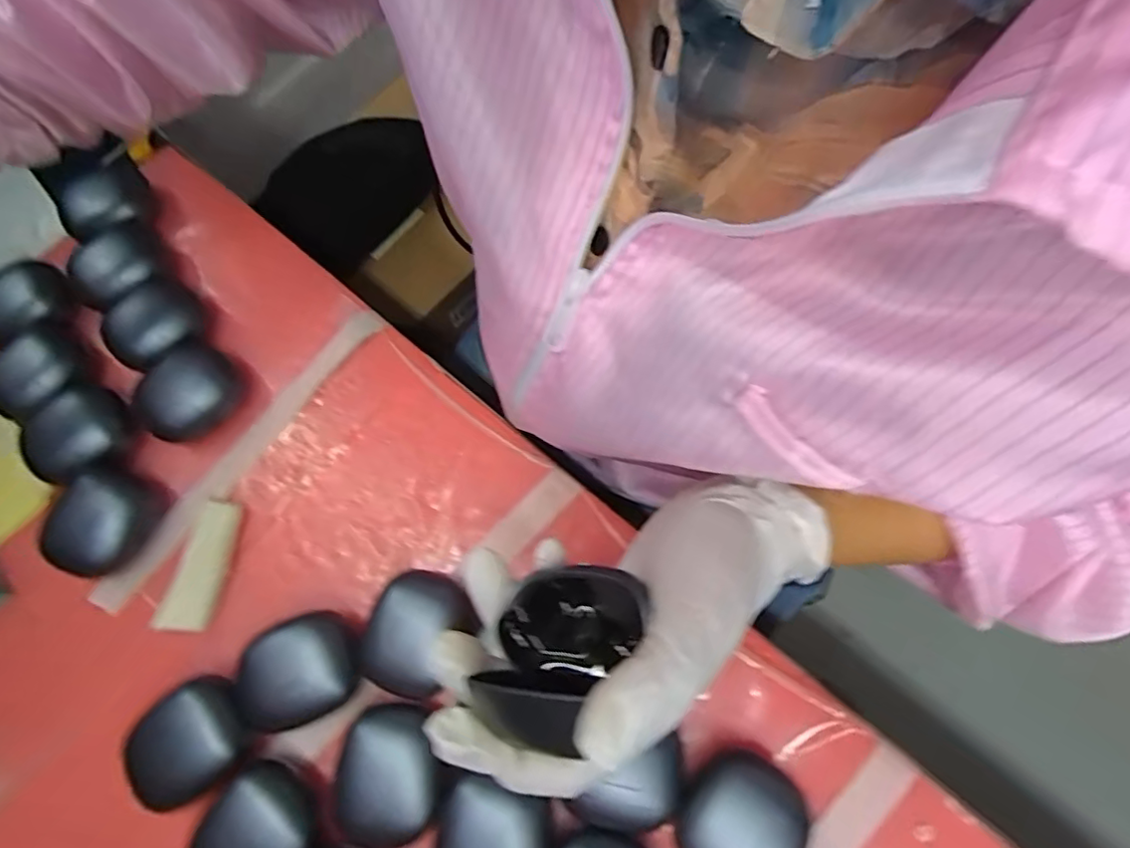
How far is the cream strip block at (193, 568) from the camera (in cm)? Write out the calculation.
Endpoints: (233, 502), (176, 631)
Real span ~ 7.6 cm
Span in pixels = sqrt((233 - 176)**2 + (631 - 502)**2) = 141 px
Focal length ~ 580 px
Distance = focal length * real span / span in pixels = 580 * 7.6 / 141 = 31.3 cm
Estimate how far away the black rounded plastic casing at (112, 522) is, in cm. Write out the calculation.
Endpoints: (131, 469), (63, 572)
Real span ~ 6.6 cm
Span in pixels = sqrt((131 - 63)**2 + (572 - 469)**2) = 123 px
Distance = focal length * real span / span in pixels = 580 * 6.6 / 123 = 31.1 cm
